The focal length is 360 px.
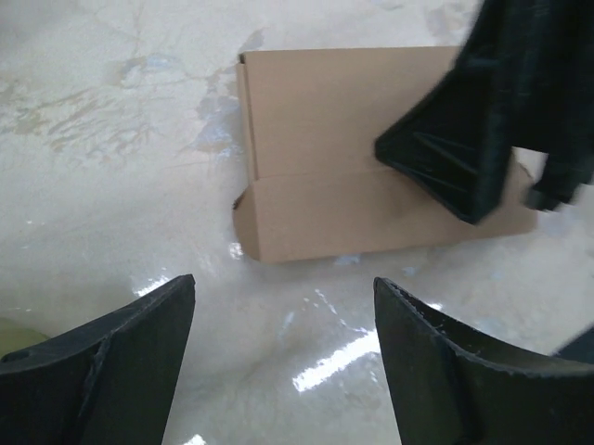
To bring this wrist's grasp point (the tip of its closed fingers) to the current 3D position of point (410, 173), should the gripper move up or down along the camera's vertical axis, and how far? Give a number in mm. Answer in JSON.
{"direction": "up", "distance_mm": 52}

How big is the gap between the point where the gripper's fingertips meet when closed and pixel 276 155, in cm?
9.8

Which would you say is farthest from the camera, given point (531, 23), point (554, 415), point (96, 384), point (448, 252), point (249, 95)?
point (448, 252)

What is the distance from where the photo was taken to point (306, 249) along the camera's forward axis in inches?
8.11

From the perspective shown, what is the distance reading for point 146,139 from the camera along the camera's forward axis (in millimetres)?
270

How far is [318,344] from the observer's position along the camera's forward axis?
0.25 metres

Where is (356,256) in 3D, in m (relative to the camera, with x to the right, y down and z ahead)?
(0.040, 0.023, 0.270)

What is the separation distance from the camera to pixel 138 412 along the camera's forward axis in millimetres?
97

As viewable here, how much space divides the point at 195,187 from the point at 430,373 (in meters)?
0.22

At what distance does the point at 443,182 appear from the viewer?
0.579 feet

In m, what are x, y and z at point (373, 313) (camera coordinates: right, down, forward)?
(0.051, 0.064, 0.263)

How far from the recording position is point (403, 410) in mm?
107

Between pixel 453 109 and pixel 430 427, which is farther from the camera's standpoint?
pixel 453 109

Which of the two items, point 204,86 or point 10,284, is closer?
point 10,284

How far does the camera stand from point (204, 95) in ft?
0.93

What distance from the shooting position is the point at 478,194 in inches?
5.79

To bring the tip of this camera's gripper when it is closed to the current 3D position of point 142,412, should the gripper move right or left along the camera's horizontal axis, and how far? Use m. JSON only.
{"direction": "left", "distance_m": 0.036}

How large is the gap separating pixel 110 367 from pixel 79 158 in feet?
0.75

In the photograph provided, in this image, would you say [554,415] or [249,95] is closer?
[554,415]

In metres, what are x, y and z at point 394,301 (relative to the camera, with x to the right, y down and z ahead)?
(0.030, 0.025, 0.116)

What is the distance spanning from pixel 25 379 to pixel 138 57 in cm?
28.8

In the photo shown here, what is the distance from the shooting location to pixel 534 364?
6.4 cm

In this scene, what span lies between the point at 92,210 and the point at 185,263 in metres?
0.08

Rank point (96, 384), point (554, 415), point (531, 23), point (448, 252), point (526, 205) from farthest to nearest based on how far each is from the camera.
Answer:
1. point (448, 252)
2. point (526, 205)
3. point (531, 23)
4. point (96, 384)
5. point (554, 415)

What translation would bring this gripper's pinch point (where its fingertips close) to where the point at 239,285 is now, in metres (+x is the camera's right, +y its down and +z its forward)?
(-0.036, 0.018, 0.108)

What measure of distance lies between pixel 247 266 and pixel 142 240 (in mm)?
76

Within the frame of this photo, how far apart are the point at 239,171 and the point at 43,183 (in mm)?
139
